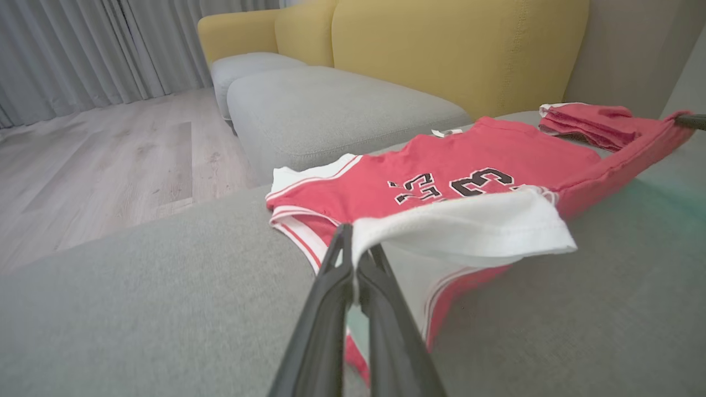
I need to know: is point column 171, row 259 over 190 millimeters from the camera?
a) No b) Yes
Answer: b
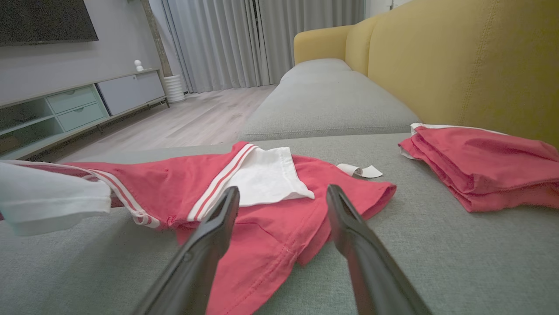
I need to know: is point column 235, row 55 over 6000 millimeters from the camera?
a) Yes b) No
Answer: b
